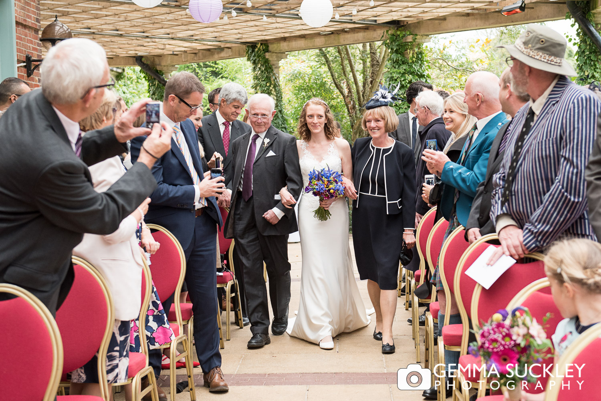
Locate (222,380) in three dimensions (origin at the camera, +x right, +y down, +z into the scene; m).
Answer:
(-0.54, 1.25, 3.89)

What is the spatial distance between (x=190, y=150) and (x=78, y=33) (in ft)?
30.3

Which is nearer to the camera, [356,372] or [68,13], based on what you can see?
[356,372]

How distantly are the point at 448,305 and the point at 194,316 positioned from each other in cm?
182

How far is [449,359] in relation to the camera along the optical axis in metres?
3.41

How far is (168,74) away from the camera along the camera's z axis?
51.8 feet

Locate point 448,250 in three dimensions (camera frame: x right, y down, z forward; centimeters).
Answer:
(86, 29, 325)

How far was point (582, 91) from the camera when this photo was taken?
2.33m

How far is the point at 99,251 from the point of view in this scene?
2.48 meters

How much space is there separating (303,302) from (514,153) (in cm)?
292

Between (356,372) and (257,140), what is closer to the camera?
(356,372)

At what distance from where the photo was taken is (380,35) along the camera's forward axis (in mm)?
11391

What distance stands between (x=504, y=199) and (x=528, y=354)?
110 centimetres

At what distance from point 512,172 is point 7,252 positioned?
2087 mm

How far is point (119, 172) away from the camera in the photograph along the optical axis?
2.62 m

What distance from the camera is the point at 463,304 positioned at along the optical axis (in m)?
2.81

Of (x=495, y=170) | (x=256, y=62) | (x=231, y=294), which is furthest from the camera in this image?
(x=256, y=62)

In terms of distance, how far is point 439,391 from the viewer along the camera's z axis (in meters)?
3.09

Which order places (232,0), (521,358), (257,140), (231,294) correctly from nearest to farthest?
(521,358) → (257,140) → (231,294) → (232,0)

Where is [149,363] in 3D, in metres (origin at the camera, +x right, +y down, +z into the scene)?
(-0.95, 1.03, 3.52)

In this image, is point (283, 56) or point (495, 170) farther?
point (283, 56)

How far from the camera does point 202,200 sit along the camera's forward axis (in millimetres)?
3836

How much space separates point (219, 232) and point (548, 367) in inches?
142
